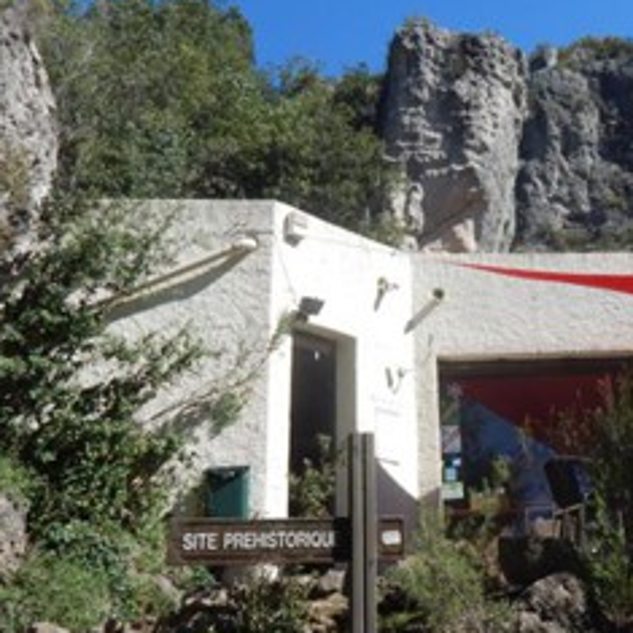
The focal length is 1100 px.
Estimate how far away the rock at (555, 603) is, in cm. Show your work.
Endpoints: (523, 600), (587, 600)
True size ≈ 32.1 cm
Size in the image = 587 - 523 = 64 px
Distance = focal length · true size / size in the image = 1100 · 32.1 / 64 = 551.7 cm
